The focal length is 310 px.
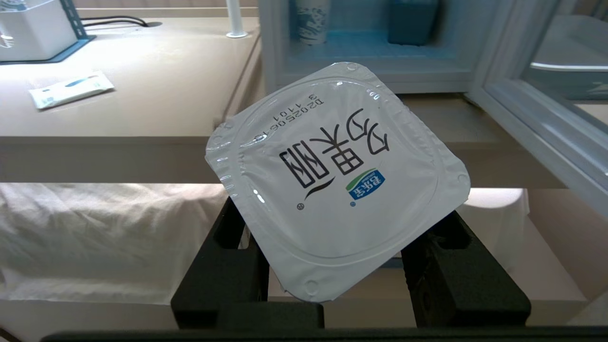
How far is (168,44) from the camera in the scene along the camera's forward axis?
786 mm

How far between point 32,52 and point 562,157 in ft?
3.23

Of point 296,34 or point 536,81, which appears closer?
point 536,81

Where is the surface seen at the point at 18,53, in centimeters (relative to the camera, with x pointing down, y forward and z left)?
(-26.1, 68.3, 63.2)

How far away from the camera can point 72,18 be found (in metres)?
0.77

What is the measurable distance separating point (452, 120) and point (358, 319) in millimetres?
619

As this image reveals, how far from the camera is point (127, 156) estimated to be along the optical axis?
1.597 ft

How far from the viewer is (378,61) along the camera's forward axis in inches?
21.40

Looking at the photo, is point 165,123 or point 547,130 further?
point 165,123

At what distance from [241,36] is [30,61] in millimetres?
479

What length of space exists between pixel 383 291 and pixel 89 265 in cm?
77.4

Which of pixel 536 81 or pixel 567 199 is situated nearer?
pixel 536 81

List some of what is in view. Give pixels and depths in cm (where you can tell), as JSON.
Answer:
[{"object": "cup", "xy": [333, 180]}, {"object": "mini fridge", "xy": [361, 52], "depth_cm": 57.5}]

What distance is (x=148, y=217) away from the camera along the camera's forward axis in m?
0.76

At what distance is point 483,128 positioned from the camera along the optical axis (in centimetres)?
48.0

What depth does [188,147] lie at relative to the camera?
47.7cm

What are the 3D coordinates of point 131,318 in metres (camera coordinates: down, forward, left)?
(0.406, 0.855, 0.480)

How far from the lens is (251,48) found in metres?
0.76
